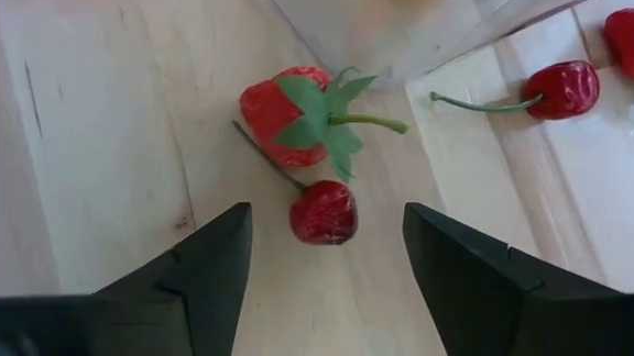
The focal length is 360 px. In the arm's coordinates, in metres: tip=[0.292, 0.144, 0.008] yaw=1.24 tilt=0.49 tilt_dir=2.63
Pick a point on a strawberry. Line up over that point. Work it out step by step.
Strawberry: pixel (288, 114)
Spot straight below the gripper: (336, 218)
Error right in the image ≈ -0.015 m
Error up in the image ≈ 0.030 m
Image right, in the arm's axes = (cos(yaw), sin(yaw)) = (cos(1.24), sin(1.24)) = (0.325, 0.946)
Image up, in the arm's axes = (-sin(yaw), cos(yaw)) = (-0.946, 0.325)
Move = error right * image right + error up * image up = -0.015 * (0.325, 0.946) + 0.030 * (-0.946, 0.325) = (-0.033, -0.004) m
Goal = tip + move = (0.292, 0.144) + (-0.033, -0.004) = (0.259, 0.140) m
Length of the move = sqrt((-0.033)^2 + (-0.004)^2) = 0.033 m
Lined up already (within 0.02 m)? 0.033 >= 0.02, so no
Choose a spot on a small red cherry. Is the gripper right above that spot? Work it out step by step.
Small red cherry: pixel (324, 211)
Spot straight below the gripper: (336, 218)
Error right in the image ≈ -0.004 m
Error up in the image ≈ 0.002 m
Image right, in the arm's axes = (cos(yaw), sin(yaw)) = (cos(1.24), sin(1.24)) = (0.325, 0.946)
Image up, in the arm's axes = (-sin(yaw), cos(yaw)) = (-0.946, 0.325)
Move = error right * image right + error up * image up = -0.004 * (0.325, 0.946) + 0.002 * (-0.946, 0.325) = (-0.003, -0.003) m
Goal = tip + move = (0.292, 0.144) + (-0.003, -0.003) = (0.289, 0.141) m
Length of the move = sqrt((-0.003)^2 + (-0.003)^2) = 0.004 m
Lined up (within 0.02 m)? 0.004 < 0.02, so yes
